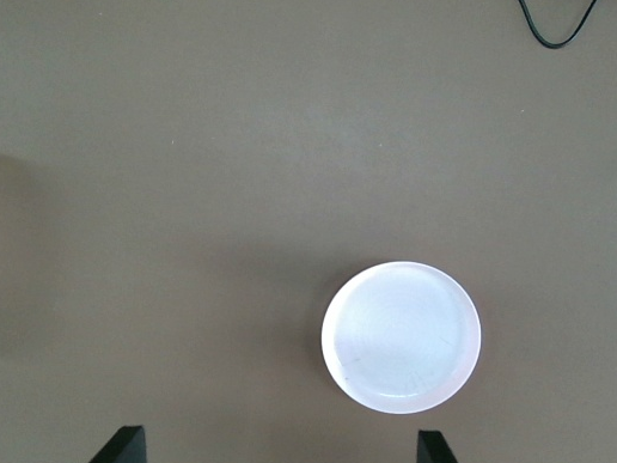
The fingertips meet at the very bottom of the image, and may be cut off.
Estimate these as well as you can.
**Question:** How far does the arm still need to advance before the fingertips are even with the white plate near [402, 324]? Use a full sentence.
**Answer:** The axial distance from the jaws to the white plate is 385mm.

**Question:** What lateral correction lines the TCP up with the white plate? Use a full sentence.
**Answer:** Measured left/right from the fingertips, the white plate sits 117mm to the right.

